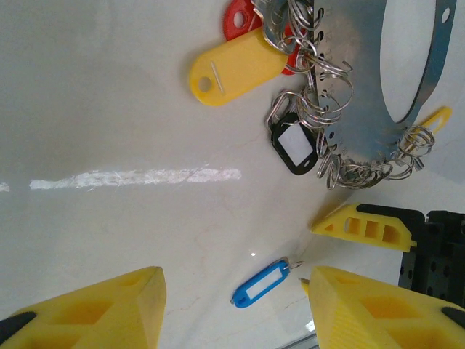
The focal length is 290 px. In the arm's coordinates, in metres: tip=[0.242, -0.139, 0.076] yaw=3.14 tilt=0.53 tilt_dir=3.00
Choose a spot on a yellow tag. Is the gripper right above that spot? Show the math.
Yellow tag: at (236, 65)
Where the gripper would land: (174, 192)
Offset right in the image ≈ 0.031 m
Offset up in the image ≈ 0.057 m
Image right, in the arm's axes = (cos(yaw), sin(yaw)) = (cos(3.14), sin(3.14)) = (-1.000, 0.002)
Image up, in the arm's axes = (-sin(yaw), cos(yaw)) = (-0.002, -1.000)
Move = offset right · image right + offset up · image up = 0.031 · (-1.000, 0.002) + 0.057 · (-0.002, -1.000) = (-0.031, -0.057) m
New position = tip + move = (0.242, -0.139) + (-0.031, -0.057) = (0.211, -0.196) m
Distance to move = √((-0.031)² + (-0.057)²) = 0.065 m
Lined up (within 0.02 m)? 0.065 ≥ 0.02, so no
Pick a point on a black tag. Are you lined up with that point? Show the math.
Black tag: at (294, 145)
Where the gripper would land: (174, 192)
Offset right in the image ≈ 0.070 m
Offset up in the image ≈ 0.010 m
Image right, in the arm's axes = (cos(yaw), sin(yaw)) = (cos(3.14), sin(3.14)) = (-1.000, 0.002)
Image up, in the arm's axes = (-sin(yaw), cos(yaw)) = (-0.002, -1.000)
Move = offset right · image right + offset up · image up = 0.070 · (-1.000, 0.002) + 0.010 · (-0.002, -1.000) = (-0.070, -0.010) m
New position = tip + move = (0.242, -0.139) + (-0.070, -0.010) = (0.172, -0.149) m
Distance to move = √((-0.070)² + (-0.010)²) = 0.071 m
Lined up (within 0.02 m)? 0.071 ≥ 0.02, so no
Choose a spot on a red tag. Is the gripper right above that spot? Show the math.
Red tag: at (240, 18)
Where the gripper would land: (174, 192)
Offset right in the image ≈ 0.036 m
Offset up in the image ≈ 0.074 m
Image right, in the arm's axes = (cos(yaw), sin(yaw)) = (cos(3.14), sin(3.14)) = (-1.000, 0.002)
Image up, in the arm's axes = (-sin(yaw), cos(yaw)) = (-0.002, -1.000)
Move = offset right · image right + offset up · image up = 0.036 · (-1.000, 0.002) + 0.074 · (-0.002, -1.000) = (-0.036, -0.074) m
New position = tip + move = (0.242, -0.139) + (-0.036, -0.074) = (0.206, -0.213) m
Distance to move = √((-0.036)² + (-0.074)²) = 0.082 m
Lined up (within 0.02 m)? 0.082 ≥ 0.02, so no
